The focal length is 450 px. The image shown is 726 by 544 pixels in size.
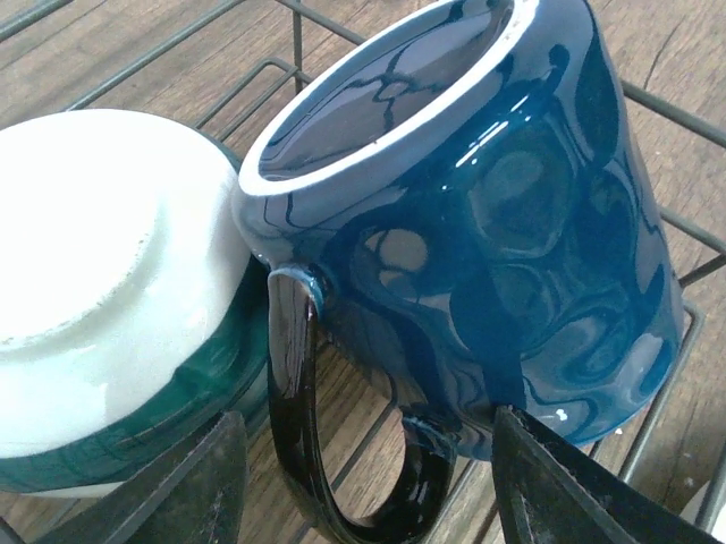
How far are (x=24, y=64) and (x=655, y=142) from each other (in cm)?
32.8

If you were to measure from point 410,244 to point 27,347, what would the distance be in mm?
77

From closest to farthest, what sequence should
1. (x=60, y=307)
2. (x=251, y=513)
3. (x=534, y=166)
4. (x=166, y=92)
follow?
1. (x=534, y=166)
2. (x=60, y=307)
3. (x=251, y=513)
4. (x=166, y=92)

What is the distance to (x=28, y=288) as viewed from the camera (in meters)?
0.09

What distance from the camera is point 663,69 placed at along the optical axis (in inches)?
9.75

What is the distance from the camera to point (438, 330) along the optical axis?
8.0 cm

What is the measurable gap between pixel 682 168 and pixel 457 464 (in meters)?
0.18

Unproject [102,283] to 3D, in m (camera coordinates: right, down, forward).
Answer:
(-0.055, 0.002, 0.091)

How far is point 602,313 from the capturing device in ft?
0.28

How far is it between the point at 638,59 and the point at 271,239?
0.881ft

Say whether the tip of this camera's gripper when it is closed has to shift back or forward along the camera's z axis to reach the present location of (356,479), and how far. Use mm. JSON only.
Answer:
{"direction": "forward", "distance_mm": 57}

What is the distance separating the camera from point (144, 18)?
24.8 centimetres

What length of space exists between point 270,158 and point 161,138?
0.04 meters

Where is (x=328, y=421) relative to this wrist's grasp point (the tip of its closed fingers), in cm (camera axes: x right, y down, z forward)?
(-1.5, 1.8, 6.5)

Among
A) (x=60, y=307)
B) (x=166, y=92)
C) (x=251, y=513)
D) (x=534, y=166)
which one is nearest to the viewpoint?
(x=534, y=166)

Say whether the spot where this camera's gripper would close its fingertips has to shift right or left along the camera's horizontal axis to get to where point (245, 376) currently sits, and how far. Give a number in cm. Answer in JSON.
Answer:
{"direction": "left", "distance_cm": 2.9}

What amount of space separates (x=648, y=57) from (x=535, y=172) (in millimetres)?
252

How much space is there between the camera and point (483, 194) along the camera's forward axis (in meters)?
0.07

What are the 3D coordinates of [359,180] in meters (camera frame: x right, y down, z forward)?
(-0.001, -0.015, 0.069)

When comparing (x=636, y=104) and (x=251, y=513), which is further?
(x=636, y=104)

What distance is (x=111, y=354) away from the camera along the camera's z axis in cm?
8.9

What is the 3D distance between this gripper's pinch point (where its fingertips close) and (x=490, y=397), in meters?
0.03

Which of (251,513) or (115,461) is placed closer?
(115,461)

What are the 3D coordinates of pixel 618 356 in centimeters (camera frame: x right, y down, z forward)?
(5.2, 1.7, 9.2)

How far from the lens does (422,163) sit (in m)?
0.07

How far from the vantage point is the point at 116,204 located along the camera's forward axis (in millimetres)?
98
